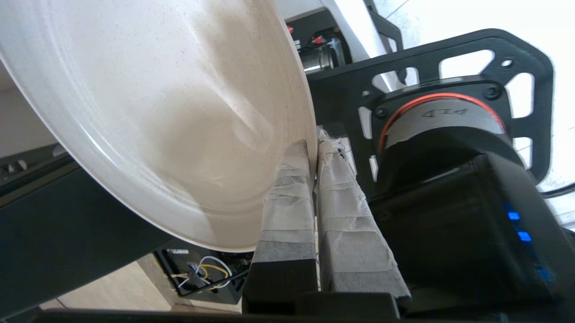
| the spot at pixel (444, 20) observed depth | 90 centimeters |
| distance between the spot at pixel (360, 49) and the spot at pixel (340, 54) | 6 centimeters |
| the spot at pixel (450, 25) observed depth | 90 centimeters |
